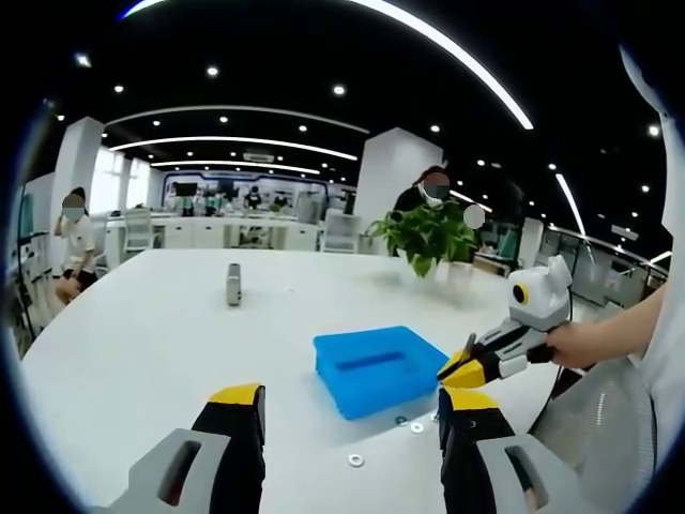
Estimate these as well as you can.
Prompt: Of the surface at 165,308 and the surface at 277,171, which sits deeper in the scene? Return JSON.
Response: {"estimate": "surface at 277,171"}

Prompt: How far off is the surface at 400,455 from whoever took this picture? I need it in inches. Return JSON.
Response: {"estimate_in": 7.1}

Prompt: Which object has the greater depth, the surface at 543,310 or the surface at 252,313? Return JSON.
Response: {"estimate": "surface at 252,313"}

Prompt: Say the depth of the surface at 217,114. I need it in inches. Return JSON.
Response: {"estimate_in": 101.4}

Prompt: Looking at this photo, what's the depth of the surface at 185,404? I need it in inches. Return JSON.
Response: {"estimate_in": 7.0}

